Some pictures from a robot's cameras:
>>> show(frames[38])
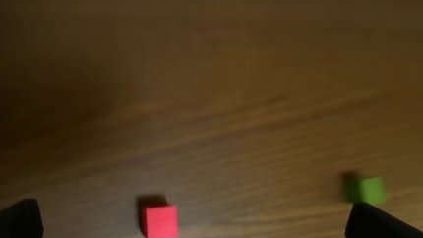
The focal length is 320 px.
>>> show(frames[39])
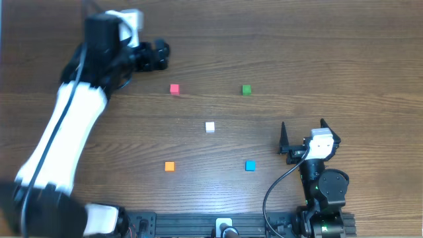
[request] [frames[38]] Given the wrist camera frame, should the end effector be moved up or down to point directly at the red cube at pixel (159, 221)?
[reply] It has to go down to point at the red cube at pixel (159, 221).
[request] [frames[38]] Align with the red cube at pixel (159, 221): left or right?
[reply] Should be left.
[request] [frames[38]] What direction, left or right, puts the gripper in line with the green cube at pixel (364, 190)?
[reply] It's right for the green cube at pixel (364, 190).
